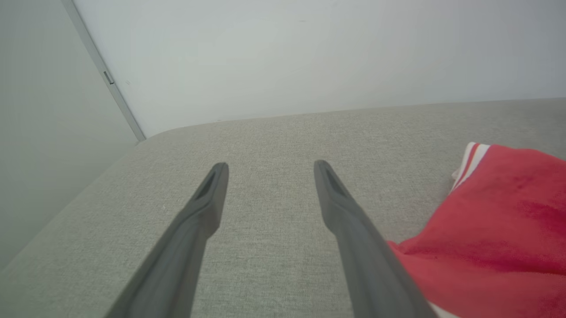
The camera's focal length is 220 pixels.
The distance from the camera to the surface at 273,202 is 0.236 m.
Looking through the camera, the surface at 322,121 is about 0.397 m away.
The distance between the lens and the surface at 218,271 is 0.184 m.
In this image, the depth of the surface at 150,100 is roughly 0.644 m.
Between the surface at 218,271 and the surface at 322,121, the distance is 0.296 m.
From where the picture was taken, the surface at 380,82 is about 0.552 m away.
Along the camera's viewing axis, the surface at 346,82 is 0.562 m out.
